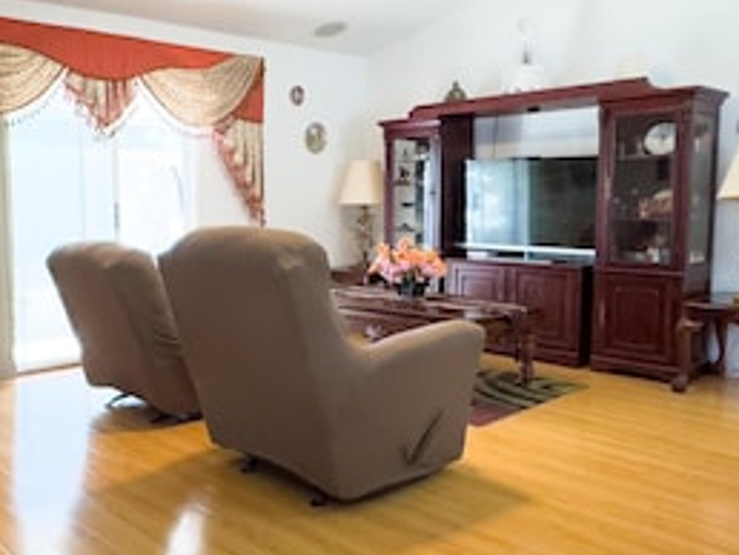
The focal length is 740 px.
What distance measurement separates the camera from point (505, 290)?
17.1ft

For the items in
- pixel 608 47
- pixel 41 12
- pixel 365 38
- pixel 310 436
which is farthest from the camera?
pixel 365 38

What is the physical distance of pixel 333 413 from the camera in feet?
8.00

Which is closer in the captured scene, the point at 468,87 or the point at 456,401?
the point at 456,401

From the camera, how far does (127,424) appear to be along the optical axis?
11.4 feet

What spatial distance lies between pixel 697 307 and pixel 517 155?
1636mm

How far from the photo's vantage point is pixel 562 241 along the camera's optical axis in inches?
203

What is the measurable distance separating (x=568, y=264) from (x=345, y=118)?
240 centimetres

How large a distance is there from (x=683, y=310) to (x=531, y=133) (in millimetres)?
1640

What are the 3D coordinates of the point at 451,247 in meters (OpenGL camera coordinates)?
(0.52, 0.22, -5.54)

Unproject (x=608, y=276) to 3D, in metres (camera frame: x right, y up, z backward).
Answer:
(1.35, 0.01, -4.81)

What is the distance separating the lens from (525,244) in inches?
209

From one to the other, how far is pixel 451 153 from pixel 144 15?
2360mm

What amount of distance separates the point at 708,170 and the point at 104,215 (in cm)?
369

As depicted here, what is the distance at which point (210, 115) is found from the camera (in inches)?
203

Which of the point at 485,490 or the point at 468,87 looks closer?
the point at 485,490

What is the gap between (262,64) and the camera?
551 centimetres

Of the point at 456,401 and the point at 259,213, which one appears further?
the point at 259,213

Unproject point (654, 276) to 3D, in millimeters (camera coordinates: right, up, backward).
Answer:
(1544, 13, -4638)

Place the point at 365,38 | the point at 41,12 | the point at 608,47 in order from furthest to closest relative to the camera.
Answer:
the point at 365,38 > the point at 608,47 > the point at 41,12

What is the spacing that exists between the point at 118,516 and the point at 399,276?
7.60ft

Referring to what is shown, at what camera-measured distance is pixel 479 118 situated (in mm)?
5665

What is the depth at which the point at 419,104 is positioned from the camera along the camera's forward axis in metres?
6.06
